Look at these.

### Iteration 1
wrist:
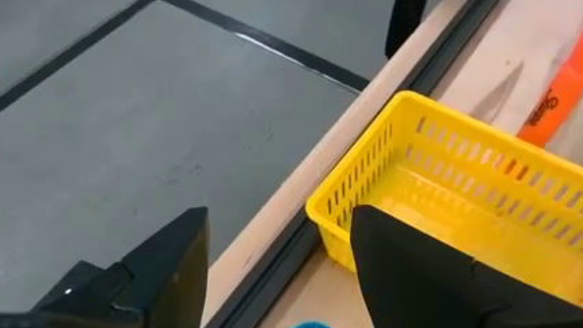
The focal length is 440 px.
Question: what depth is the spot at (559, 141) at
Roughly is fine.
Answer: 0.33 metres

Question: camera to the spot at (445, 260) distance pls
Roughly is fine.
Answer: 0.08 metres

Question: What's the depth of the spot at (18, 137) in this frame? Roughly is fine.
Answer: 1.42 metres


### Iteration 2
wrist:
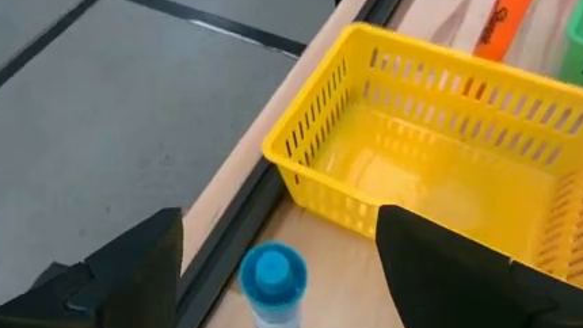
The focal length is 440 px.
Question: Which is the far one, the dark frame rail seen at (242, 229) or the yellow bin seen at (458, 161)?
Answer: The yellow bin

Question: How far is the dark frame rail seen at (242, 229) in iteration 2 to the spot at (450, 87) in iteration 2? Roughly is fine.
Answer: 0.15 metres

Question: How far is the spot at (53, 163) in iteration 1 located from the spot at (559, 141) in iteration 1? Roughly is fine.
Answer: 1.41 metres

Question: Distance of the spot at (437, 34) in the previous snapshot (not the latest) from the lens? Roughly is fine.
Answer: 0.39 metres

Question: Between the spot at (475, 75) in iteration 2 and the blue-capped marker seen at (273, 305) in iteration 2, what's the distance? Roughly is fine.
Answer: 0.19 metres

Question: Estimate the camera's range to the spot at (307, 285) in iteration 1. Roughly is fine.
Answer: 0.27 metres

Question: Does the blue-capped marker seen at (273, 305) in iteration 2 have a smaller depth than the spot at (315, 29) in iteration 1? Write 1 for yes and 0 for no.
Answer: 1

